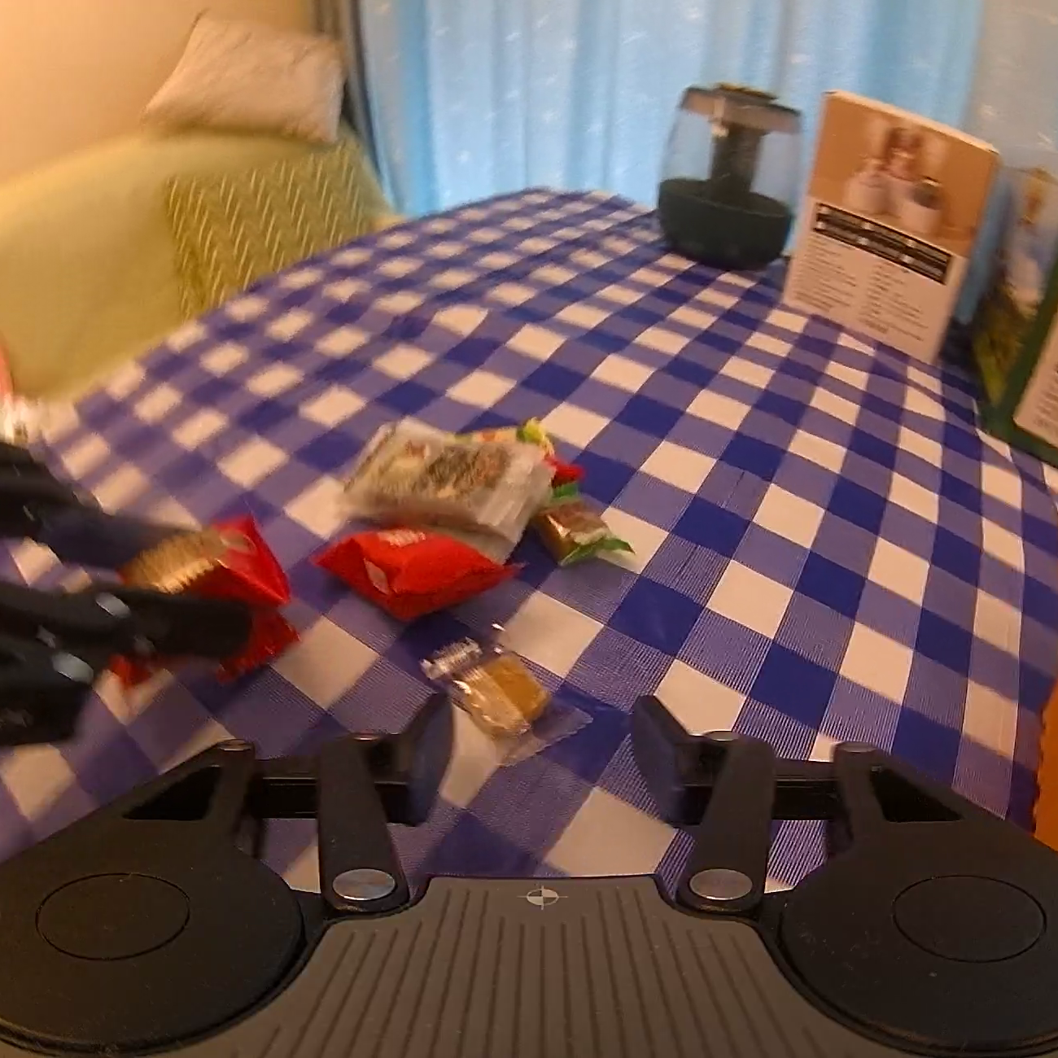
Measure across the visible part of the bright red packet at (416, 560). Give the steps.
Physical size ~ 3.0 cm
Edges: (393, 615), (429, 531)
Size in the image = sqrt((429 - 393)**2 + (615 - 531)**2) = 91 px
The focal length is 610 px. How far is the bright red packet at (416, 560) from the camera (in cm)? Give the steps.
Depth = focal length * physical size / size in the image = 610 * 3.0 / 91 = 20.1 cm
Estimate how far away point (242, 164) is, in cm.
92.7
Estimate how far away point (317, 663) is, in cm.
19.9
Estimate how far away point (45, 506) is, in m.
0.13
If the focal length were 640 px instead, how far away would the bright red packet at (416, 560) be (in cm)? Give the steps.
Depth = focal length * physical size / size in the image = 640 * 3.0 / 91 = 21.1 cm
